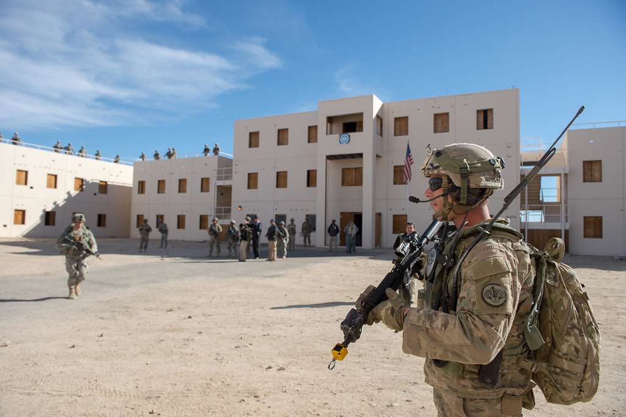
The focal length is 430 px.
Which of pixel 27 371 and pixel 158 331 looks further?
pixel 158 331

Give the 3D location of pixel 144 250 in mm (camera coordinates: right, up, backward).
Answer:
(-8793, -2186, -22219)

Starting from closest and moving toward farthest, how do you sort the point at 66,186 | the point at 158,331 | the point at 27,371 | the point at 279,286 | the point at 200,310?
1. the point at 27,371
2. the point at 158,331
3. the point at 200,310
4. the point at 279,286
5. the point at 66,186

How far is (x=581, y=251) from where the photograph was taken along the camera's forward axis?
77.0 feet

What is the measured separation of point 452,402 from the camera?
6.48 ft

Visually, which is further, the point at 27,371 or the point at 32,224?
the point at 32,224

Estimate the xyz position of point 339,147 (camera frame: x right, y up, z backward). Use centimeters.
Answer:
(166, 384, -2659)

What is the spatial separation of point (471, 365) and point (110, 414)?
3.14 meters

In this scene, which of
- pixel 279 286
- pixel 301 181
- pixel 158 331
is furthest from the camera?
pixel 301 181

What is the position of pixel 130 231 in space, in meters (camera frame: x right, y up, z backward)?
(-17.33, -2.18, -40.41)

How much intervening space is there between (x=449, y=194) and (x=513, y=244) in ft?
1.39

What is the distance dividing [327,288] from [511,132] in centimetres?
1796

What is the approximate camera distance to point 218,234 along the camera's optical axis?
1939 centimetres

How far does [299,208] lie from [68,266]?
20649mm

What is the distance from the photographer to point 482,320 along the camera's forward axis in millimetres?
1670

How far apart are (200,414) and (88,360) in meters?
2.11

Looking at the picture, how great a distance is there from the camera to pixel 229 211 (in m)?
34.3

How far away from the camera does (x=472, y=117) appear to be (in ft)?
80.8

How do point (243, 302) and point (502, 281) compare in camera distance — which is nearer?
point (502, 281)

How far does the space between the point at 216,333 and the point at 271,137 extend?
2541 centimetres

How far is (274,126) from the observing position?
100 feet

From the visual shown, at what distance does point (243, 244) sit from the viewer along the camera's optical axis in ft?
56.9

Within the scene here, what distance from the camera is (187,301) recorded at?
8.73 meters
